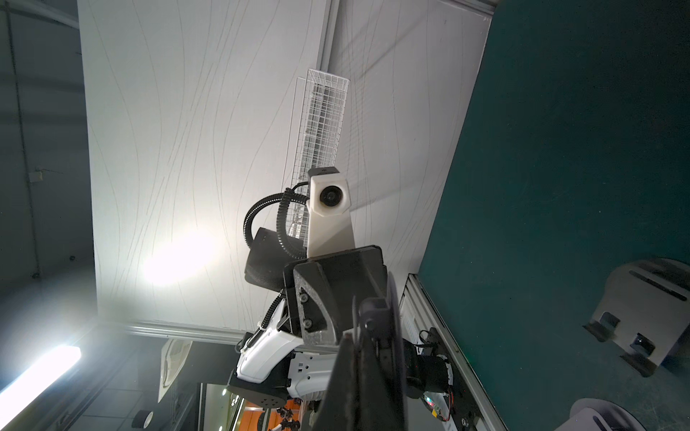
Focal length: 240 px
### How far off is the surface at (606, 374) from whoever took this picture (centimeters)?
26.3 cm

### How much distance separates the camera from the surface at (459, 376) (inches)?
18.4 in

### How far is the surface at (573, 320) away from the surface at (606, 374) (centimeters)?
5.5 cm

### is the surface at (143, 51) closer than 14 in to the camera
no

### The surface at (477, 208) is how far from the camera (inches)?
20.3 in

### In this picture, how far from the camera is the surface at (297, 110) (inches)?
24.0 in

